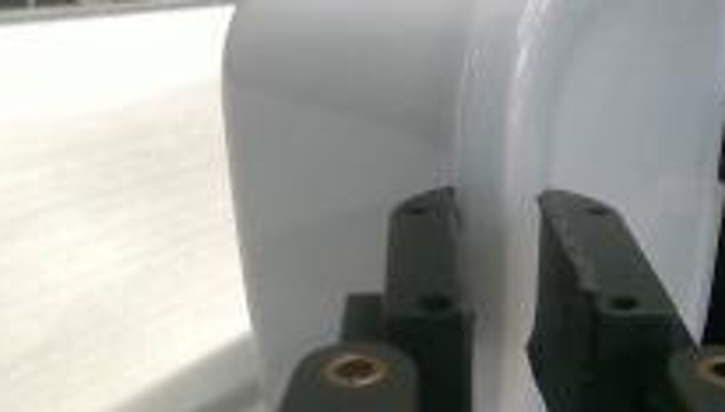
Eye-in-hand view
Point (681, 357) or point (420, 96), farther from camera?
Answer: It would be point (420, 96).
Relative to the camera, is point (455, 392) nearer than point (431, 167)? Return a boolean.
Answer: True
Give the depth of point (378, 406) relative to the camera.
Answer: Maybe 0.069 m.
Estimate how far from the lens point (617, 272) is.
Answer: The camera is 0.085 m from point (617, 272).
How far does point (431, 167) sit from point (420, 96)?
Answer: Around 0.013 m.
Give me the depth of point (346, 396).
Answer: I'd say 0.071 m.
